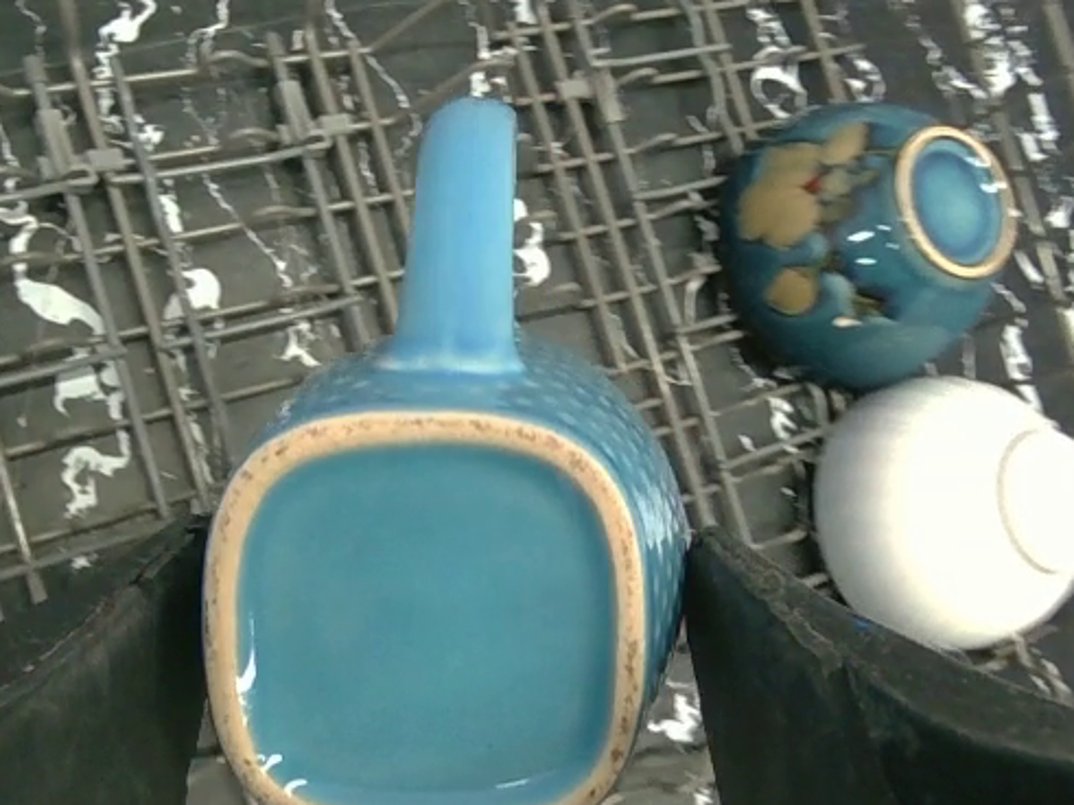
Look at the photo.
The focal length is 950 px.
To slide the teal bowl at column 867, row 239 away from the centre of the photo, which side of it should you push on, left or right?
Options: left | right
=> left
Which way should the white bowl at column 959, row 510 slide to reach the nearer side edge of the photo, left or right?
Options: left | right
=> right
If the image were cropped to keep only x < width / 2, would the teal bowl at column 867, row 239 be cut out?
Options: yes | no
=> yes
